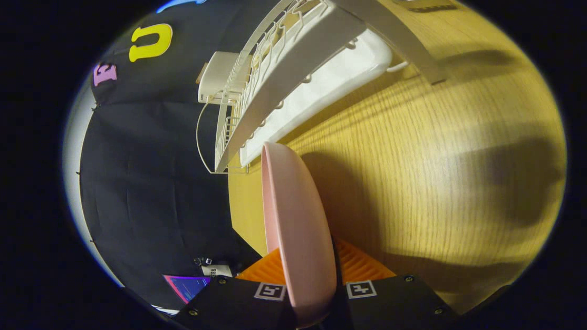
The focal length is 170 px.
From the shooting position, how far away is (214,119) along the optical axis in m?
1.03

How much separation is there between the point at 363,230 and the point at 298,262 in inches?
2.83

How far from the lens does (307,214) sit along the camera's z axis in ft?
0.27

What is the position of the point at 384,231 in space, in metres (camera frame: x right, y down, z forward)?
(0.060, 0.051, 0.097)

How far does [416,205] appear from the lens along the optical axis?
8.0 centimetres

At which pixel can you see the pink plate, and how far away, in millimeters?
(295,222), 76 millimeters

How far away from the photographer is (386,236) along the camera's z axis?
0.309 feet

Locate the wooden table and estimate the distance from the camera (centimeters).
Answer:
[421,174], 8.0 centimeters

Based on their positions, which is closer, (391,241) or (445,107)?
(445,107)

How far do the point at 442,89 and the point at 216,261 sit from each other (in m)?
1.32

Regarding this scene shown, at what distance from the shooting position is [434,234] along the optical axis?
0.214 ft

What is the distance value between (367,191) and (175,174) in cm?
111.9

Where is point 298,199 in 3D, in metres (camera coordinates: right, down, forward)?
(0.002, 0.020, 0.086)

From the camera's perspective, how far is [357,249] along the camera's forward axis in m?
0.10

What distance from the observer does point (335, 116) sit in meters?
0.15

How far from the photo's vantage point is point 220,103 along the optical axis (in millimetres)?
518

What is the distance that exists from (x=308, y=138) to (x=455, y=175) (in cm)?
15.5

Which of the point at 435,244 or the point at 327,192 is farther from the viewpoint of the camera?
the point at 327,192

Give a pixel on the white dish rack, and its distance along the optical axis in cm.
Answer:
(295, 74), 7.3 cm
